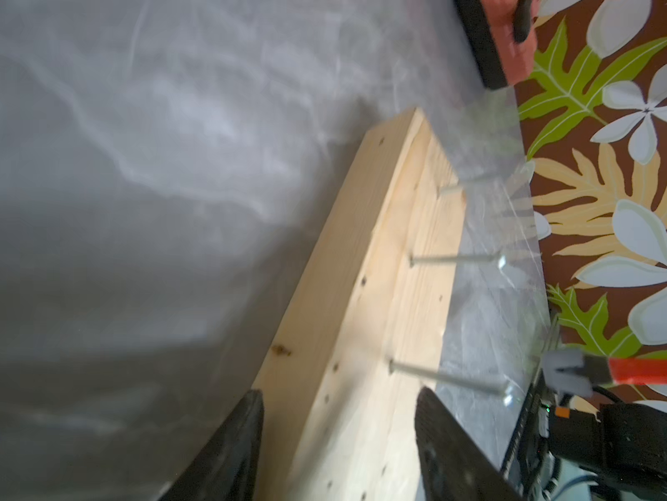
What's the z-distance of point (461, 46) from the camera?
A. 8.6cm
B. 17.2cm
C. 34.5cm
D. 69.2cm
C.
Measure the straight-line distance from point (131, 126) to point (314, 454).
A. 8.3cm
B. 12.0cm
B.
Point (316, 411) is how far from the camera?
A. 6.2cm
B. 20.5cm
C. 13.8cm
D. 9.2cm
D.
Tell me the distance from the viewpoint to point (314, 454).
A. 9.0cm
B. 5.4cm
A.
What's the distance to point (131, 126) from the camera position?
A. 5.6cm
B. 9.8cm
B.
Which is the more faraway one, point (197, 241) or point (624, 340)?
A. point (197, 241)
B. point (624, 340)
B.
